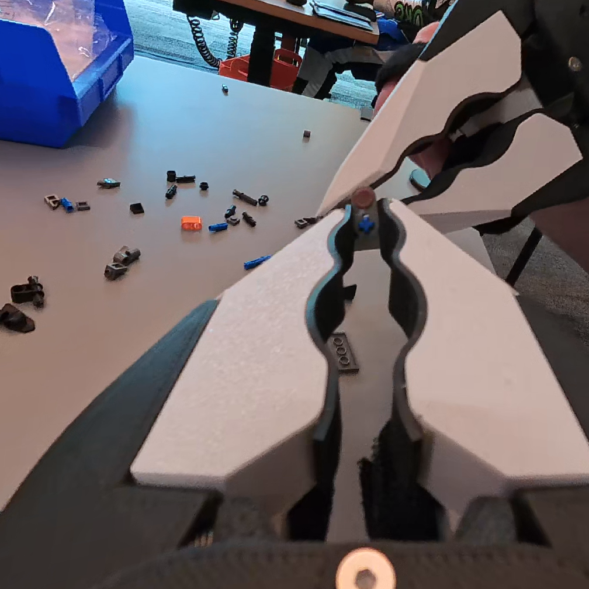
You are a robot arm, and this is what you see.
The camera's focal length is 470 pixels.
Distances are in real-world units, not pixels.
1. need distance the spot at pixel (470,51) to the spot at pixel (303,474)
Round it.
15 centimeters.
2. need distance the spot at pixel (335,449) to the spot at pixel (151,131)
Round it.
38 centimeters.
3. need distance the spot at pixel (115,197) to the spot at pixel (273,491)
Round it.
37 centimeters.
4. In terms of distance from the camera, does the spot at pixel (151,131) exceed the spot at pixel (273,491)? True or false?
True.
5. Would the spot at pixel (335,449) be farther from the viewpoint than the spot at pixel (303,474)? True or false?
True.
